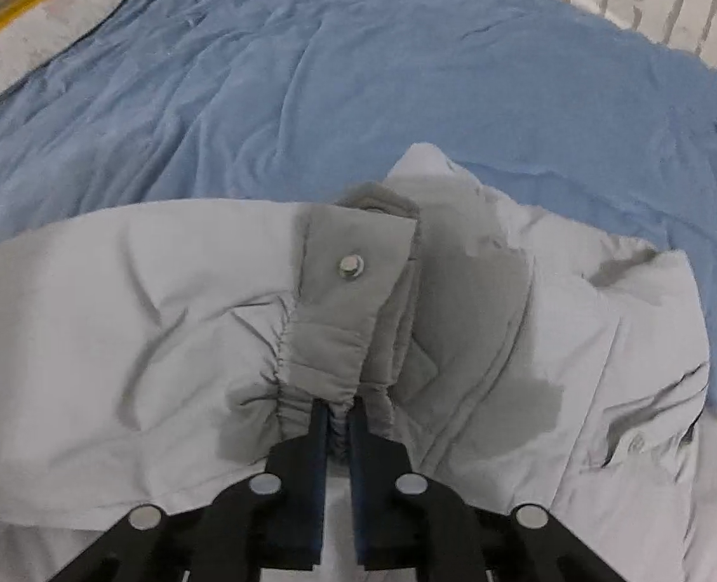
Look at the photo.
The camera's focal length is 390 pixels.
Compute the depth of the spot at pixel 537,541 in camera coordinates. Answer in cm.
5.7 centimetres.
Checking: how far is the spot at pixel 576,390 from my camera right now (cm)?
15.1 centimetres.
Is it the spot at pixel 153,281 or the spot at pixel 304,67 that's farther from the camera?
The spot at pixel 304,67.
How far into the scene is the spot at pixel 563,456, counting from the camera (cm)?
14.4 centimetres.
